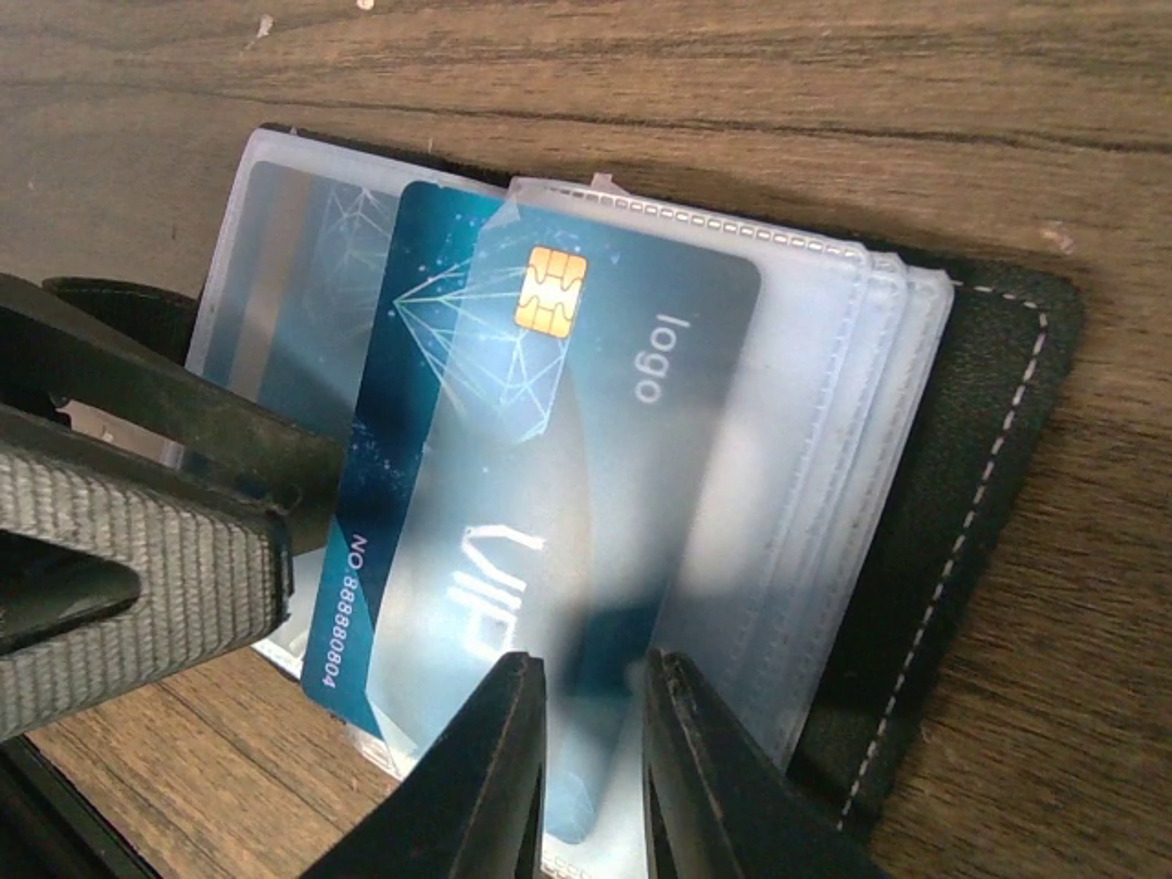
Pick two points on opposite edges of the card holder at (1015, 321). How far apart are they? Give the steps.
Actual span ≈ 6.0 cm
Edges: (905, 752), (975, 261)
Span in pixels = √((975 - 905)² + (752 - 261)²) = 496 px
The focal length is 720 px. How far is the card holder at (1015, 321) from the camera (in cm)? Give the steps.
Depth = focal length · actual span / span in pixels = 720 · 6.0 / 496 = 8.7 cm
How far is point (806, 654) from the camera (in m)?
0.084
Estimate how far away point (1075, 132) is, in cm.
8.2
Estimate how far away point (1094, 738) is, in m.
0.078
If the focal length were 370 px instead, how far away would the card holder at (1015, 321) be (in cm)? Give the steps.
Depth = focal length · actual span / span in pixels = 370 · 6.0 / 496 = 4.5 cm
